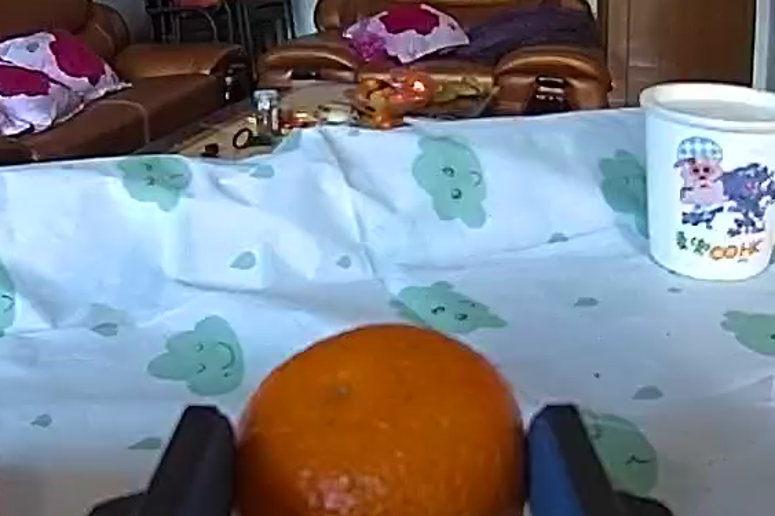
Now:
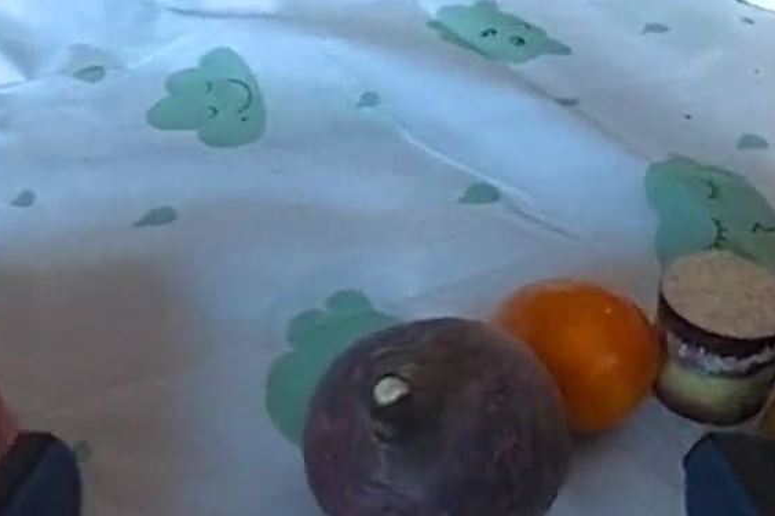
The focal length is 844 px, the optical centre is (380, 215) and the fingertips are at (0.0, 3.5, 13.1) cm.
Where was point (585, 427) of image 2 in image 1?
out of view
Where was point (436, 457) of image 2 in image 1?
out of view
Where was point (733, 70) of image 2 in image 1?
[646, 334]
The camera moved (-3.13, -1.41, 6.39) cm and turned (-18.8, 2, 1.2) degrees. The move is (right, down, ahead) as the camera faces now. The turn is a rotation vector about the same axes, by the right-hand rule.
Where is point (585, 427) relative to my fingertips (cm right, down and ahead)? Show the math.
Same point in image 1: out of view, so can't triangulate
Depth by eye ≈ 17.4 cm
Right of the camera ≈ 4.4 cm
Down from the camera ≈ 4.6 cm
Offset = (right, down, depth) − fingertips = (4.4, 4.6, 17.4) − (0.0, 3.5, 13.1) = (4.4, 1.1, 4.3) cm
Between the fingers? no
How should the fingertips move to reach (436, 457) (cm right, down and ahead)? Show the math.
Same point in image 1: out of view, so can't triangulate
Depth by eye ≈ 13.9 cm
Right of the camera = (x − centre x) × depth / focal length = (436 − 380) × 13.9 / 844 = 0.9 cm
Down from the camera = (y − centre y) × depth / focal length = (457 − 215) × 13.9 / 844 = 4.0 cm
Offset = (right, down, depth) − fingertips = (0.9, 4.0, 13.9) − (0.0, 3.5, 13.1) = (0.9, 0.5, 0.8) cm
Between the fingers? maybe
